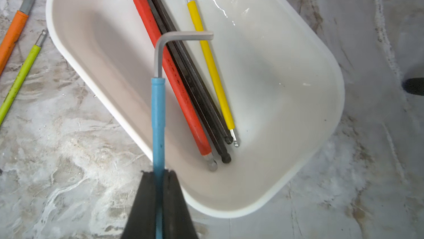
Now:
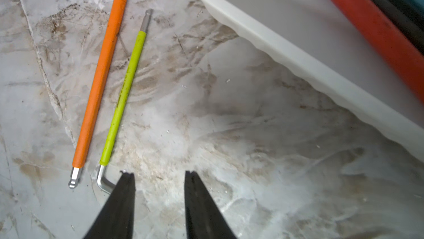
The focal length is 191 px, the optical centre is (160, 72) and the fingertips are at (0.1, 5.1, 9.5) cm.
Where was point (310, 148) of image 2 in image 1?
[136, 148]
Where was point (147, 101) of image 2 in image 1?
[32, 101]
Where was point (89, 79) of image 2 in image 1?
out of view
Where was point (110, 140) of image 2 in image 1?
out of view
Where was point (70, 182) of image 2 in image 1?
out of view
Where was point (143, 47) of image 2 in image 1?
[37, 58]
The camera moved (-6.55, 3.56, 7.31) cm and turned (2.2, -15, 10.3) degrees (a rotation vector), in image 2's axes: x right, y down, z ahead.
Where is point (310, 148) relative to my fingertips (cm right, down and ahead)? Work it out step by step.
Same point in image 1: (136, 148)
Lens distortion: small
Without the rotation = (136, 148) rotated by (-2.2, 15, -10.3) degrees = (201, 156)
Shift in x = 201 - 310 = -109 px
Pixels from centre = 201 - 160 = 41 px
Depth = (focal length × move right - pixels from centre × move ahead) / shift = (191 × (-6.55) - 41 × 7.31) / (-109) = (-1251.05 - 299.71) / (-109) = -1550.76 / (-109) = 14.2 cm
Right of the camera ≈ 11.2 cm
Down from the camera ≈ 5.2 cm
Offset = (right, down, depth) - fingertips = (11.2, 5.2, 14.2) - (0.1, 5.1, 9.5) = (11.1, 0.1, 4.7) cm
Is that point where the fingertips would close? no
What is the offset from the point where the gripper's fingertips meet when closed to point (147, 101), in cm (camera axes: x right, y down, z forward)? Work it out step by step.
Same point in image 1: (32, 101)
Lens distortion: small
Without the rotation = (32, 101) rotated by (-2.2, 15, -10.3) degrees = (101, 120)
Shift in x = 101 - 147 = -46 px
Pixels from centre = 101 - 160 = -59 px
Depth = (focal length × move right - pixels from centre × move ahead) / shift = (191 × (-6.55) - (-59) × 7.31) / (-46) = (-1251.05 - (-431.29)) / (-46) = -819.76 / (-46) = 17.8 cm
Right of the camera ≈ -1.2 cm
Down from the camera ≈ 2.5 cm
Offset = (right, down, depth) - fingertips = (-1.2, 2.5, 17.8) - (0.1, 5.1, 9.5) = (-1.3, -2.6, 8.3) cm
Is that point where the fingertips would close? no
